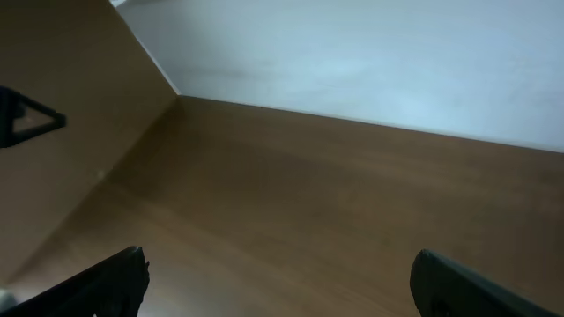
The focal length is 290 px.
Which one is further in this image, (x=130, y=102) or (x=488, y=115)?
(x=130, y=102)

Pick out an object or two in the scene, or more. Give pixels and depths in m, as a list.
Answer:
- wall (370, 61): 0.608 m

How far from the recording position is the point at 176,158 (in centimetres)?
91.7

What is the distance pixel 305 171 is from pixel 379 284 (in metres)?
0.307

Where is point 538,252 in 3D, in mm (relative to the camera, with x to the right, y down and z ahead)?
(420, 154, 460)

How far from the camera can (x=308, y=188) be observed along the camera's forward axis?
681mm

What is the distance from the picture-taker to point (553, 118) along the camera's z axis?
50.8cm

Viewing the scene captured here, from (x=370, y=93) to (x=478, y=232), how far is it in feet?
1.183

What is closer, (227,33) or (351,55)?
(351,55)

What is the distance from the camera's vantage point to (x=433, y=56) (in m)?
0.532

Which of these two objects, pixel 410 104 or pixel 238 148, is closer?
pixel 410 104

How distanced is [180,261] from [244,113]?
495mm

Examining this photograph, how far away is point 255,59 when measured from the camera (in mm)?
786

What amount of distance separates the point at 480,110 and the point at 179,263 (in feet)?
2.398

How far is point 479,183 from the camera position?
55.8 cm

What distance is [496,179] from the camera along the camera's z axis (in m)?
0.552

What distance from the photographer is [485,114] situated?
0.572 metres

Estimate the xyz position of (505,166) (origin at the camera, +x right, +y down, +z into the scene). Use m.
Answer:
(0.448, 0.019, 0.561)
